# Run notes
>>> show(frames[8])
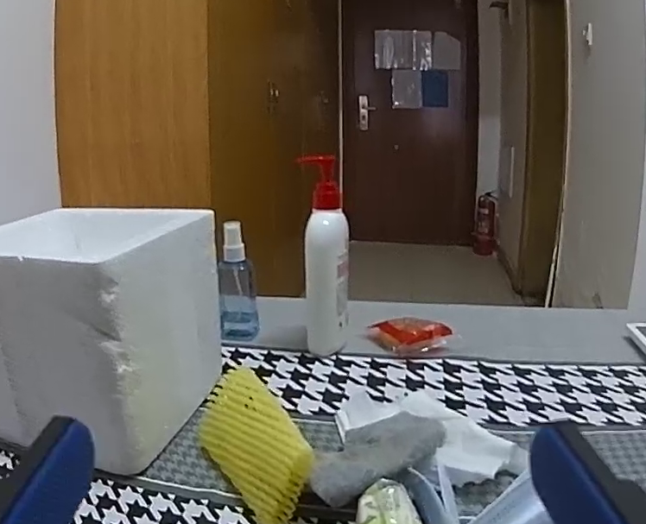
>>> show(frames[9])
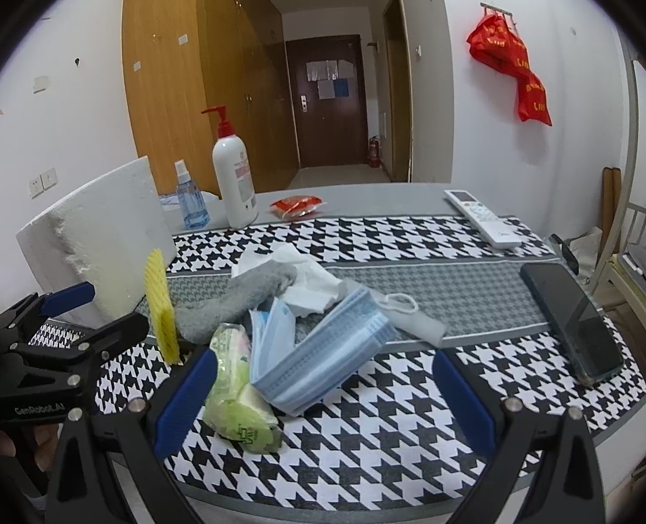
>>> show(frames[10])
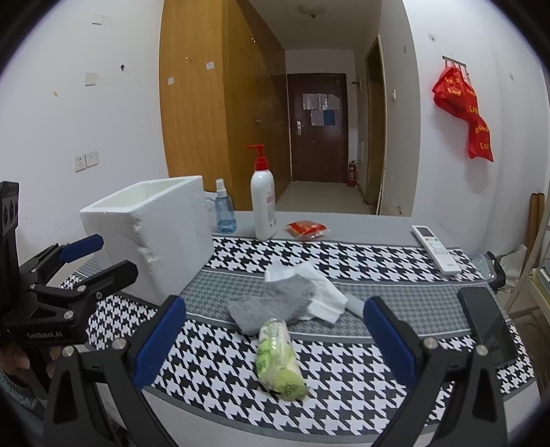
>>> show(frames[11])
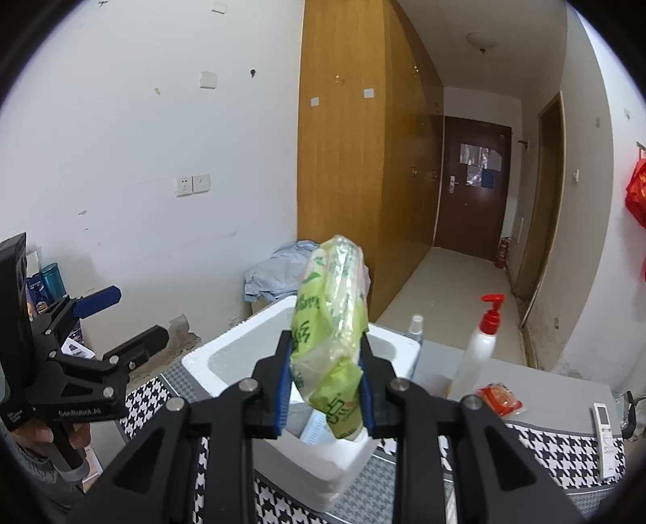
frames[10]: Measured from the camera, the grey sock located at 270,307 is 0.259 m away.
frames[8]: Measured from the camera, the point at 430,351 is 0.538 m away.
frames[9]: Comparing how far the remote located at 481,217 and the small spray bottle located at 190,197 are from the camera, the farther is the small spray bottle.
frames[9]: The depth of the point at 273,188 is 2.418 m.
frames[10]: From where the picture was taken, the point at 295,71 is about 3.125 m away.
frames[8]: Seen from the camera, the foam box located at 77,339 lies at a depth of 0.309 m.
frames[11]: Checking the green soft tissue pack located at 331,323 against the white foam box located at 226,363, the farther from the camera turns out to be the white foam box.
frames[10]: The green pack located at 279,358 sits 0.176 m from the camera.
